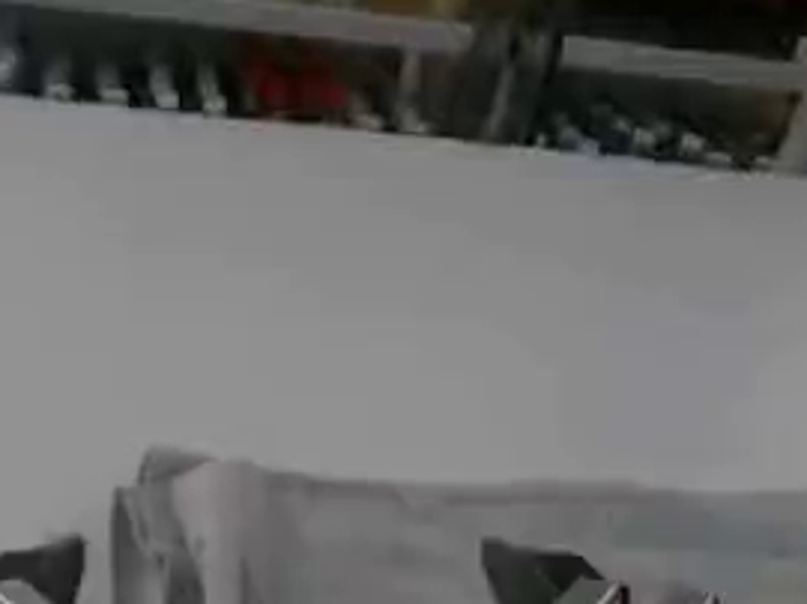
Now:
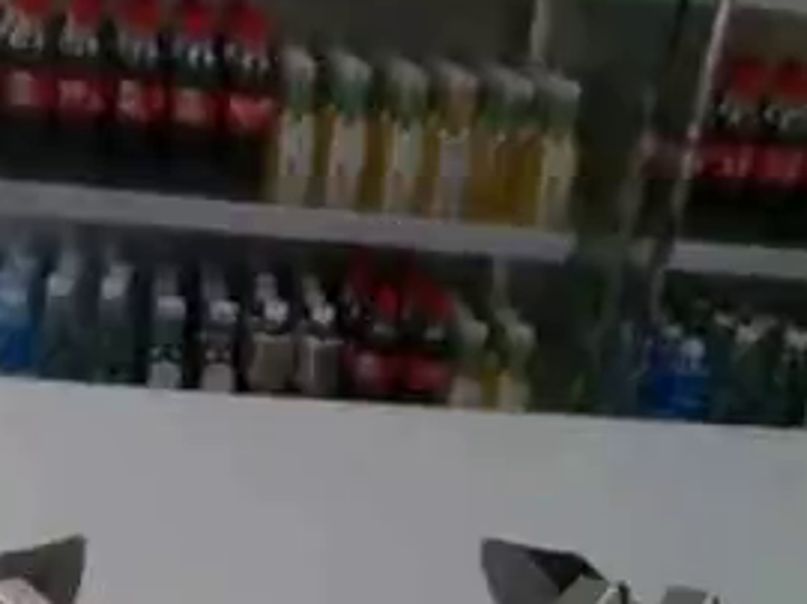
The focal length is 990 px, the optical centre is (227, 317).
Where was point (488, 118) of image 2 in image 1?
out of view
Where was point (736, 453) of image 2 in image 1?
[539, 171]
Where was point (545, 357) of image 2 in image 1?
hidden
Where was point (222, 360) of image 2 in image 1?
hidden
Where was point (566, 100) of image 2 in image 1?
out of view
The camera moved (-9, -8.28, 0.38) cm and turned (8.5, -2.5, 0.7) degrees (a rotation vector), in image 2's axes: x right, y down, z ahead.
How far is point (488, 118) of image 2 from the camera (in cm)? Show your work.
Match in image 1: out of view, so can't triangulate
Estimated depth ≈ 132.5 cm
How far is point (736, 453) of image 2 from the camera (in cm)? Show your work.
Match in image 1: (539, 171)
Lens distortion: small
Without the rotation = (539, 171) rotated by (-8.5, 2.5, -0.7) degrees = (583, 314)
Parallax in x = 583 - 736 = -153 px
Pixels from centre = 583 - 227 = 356 px
Depth = (focal length · move right - pixels from centre · move ahead) / parallax = (990 · (-9) - 356 · 0.38) / (-153) = (-8910 - 135.28) / (-153) = -9045.28 / (-153) = 59.1 cm
